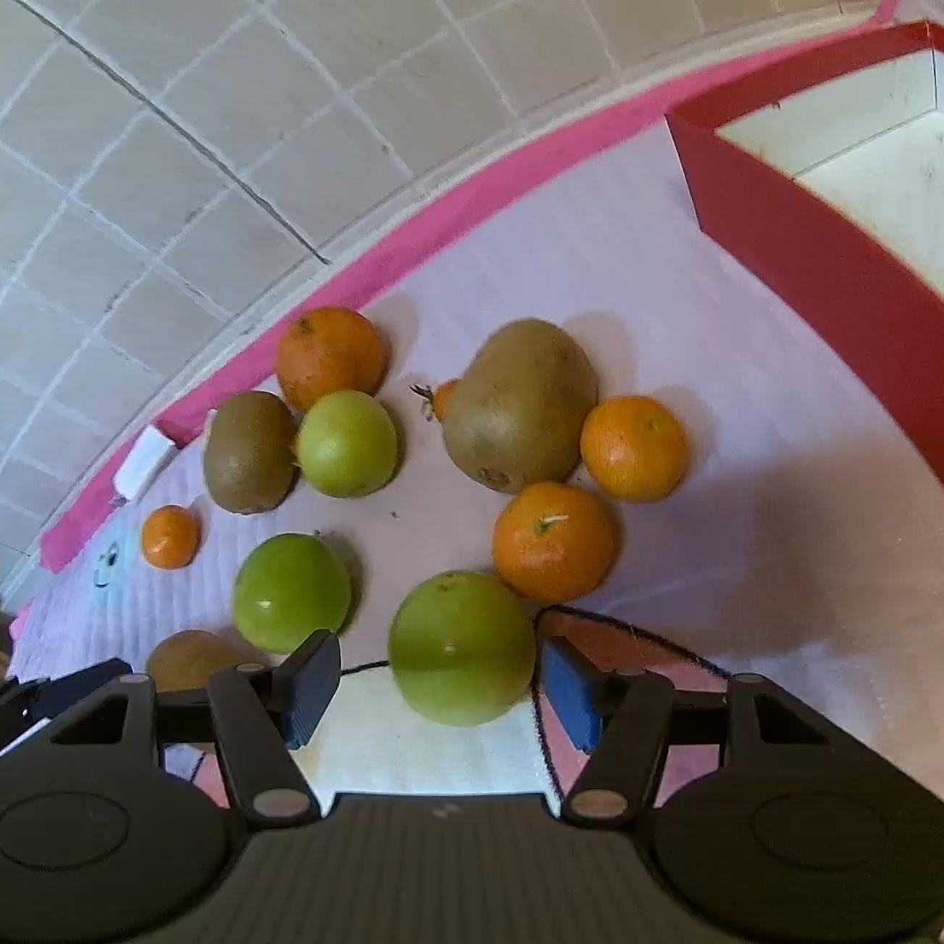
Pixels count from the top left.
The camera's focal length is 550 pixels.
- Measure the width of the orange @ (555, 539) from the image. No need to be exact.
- 0.04 m
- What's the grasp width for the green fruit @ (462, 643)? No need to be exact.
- 0.05 m
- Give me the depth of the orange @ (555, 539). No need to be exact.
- 0.17 m
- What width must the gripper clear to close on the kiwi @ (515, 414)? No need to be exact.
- 0.05 m
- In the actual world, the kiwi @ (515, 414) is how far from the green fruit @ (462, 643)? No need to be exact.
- 0.08 m
